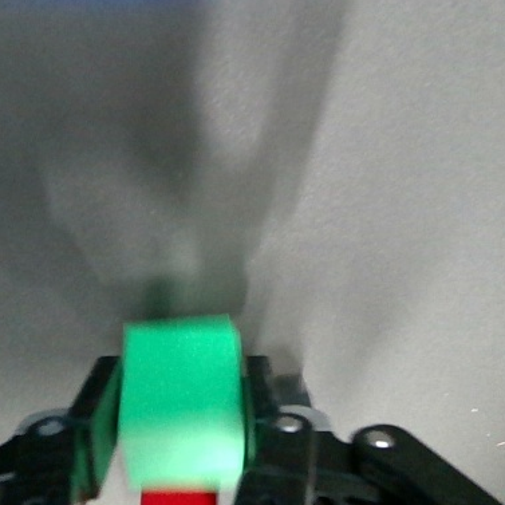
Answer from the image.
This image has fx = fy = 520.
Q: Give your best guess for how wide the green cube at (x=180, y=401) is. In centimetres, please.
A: Probably around 3.2 cm.
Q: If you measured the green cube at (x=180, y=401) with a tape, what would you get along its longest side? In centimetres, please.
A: I'd say 4.6 cm.
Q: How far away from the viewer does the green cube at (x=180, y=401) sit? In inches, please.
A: Depth: 5.5 in.
